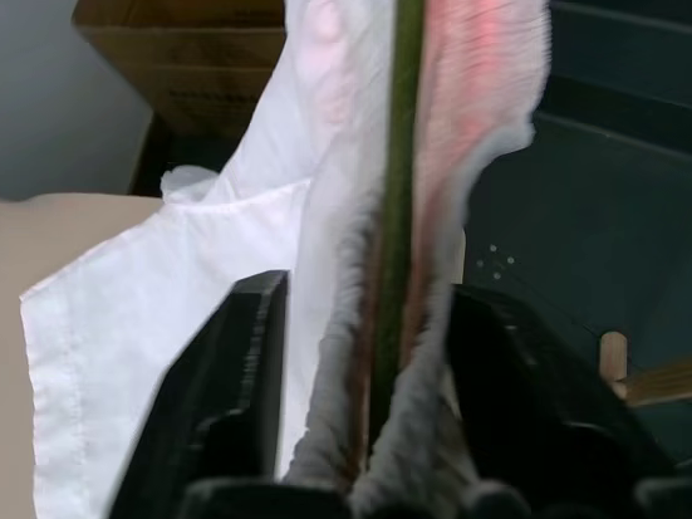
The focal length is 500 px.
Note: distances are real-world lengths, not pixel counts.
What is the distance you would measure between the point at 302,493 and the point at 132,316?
287mm

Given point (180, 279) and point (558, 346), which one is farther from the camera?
point (180, 279)

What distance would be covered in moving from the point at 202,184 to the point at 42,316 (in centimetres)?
14.5

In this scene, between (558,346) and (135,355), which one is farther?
(135,355)

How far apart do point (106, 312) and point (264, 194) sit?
13.6cm

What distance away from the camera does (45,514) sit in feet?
0.910

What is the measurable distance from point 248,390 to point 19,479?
0.313 m

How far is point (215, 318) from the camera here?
0.243ft

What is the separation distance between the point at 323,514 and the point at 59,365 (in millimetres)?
315

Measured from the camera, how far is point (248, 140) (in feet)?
0.916

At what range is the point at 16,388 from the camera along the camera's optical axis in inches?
12.23

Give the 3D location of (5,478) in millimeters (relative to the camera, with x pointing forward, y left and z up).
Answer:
(290, 206, -133)

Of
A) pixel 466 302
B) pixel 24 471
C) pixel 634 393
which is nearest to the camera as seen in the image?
pixel 466 302

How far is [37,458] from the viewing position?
0.290m

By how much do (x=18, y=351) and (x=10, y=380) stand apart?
0.062ft

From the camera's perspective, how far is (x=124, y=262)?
1.072ft

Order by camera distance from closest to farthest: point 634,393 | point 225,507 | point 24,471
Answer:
point 225,507 < point 24,471 < point 634,393

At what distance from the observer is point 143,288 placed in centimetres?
31.6

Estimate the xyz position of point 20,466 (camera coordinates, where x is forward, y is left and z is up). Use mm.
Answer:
(291, 197, -126)

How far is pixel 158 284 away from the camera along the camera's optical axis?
31.3 centimetres

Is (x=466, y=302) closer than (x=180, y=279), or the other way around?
(x=466, y=302)

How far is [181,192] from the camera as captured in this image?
1.058 ft

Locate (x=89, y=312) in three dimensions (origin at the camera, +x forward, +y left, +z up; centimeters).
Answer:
(31.9, 16.8, -3.4)
